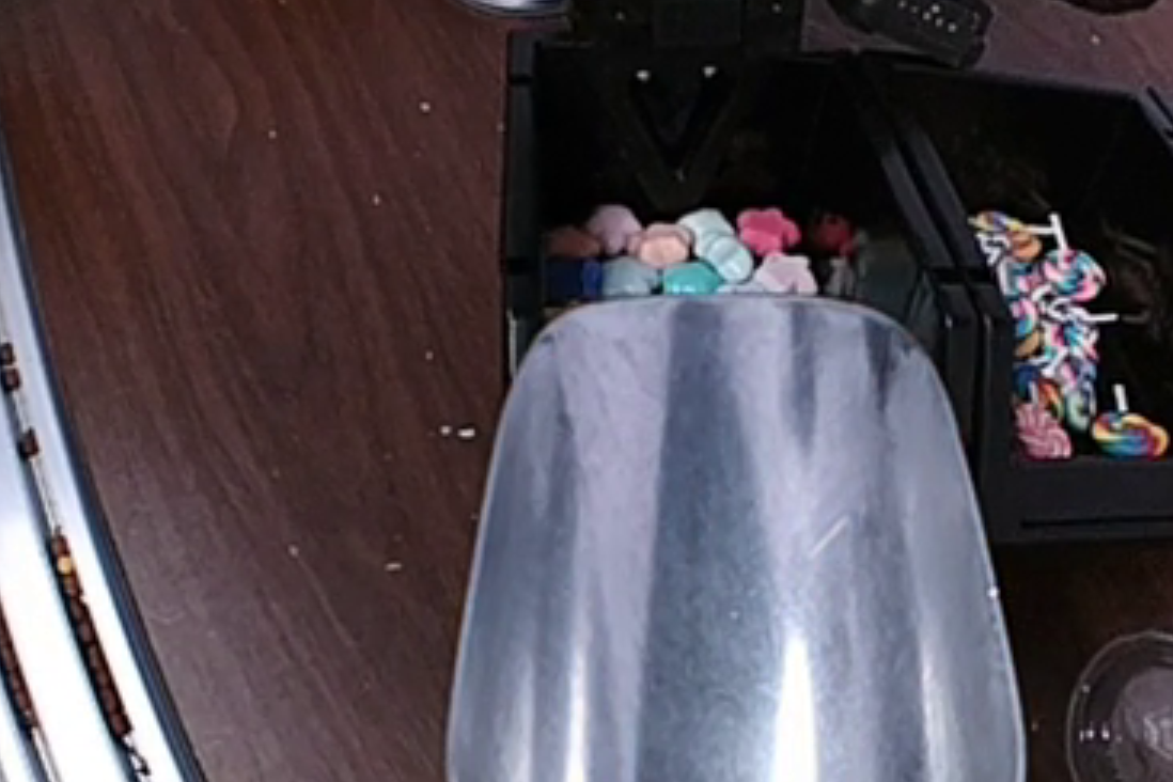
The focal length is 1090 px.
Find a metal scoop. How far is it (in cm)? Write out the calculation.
Location: (735, 729)
Edges: (450, 773), (1023, 773)
Span in the image = 1023 - 450 = 573 px
True span ≈ 5.6 cm
Depth = focal length · true span / span in the image = 1090 · 5.6 / 573 = 10.7 cm
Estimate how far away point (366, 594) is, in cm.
33.0
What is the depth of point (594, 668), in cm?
11.7
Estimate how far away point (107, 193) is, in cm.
36.3
